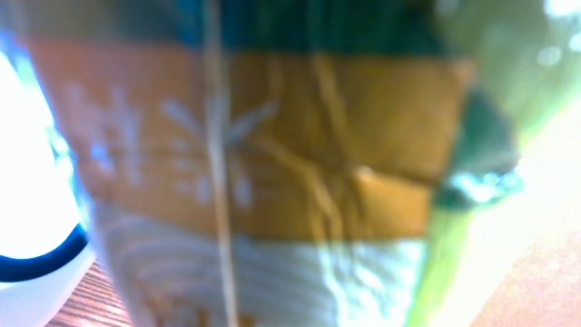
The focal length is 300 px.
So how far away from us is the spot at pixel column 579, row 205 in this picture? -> 9 inches
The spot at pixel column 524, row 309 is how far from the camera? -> 14 inches
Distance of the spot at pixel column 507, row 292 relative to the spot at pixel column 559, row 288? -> 2 inches
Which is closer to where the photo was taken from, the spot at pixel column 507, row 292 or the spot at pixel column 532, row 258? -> The spot at pixel column 532, row 258
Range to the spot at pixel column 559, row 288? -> 13 inches
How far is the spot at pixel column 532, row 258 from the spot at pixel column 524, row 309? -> 5 inches
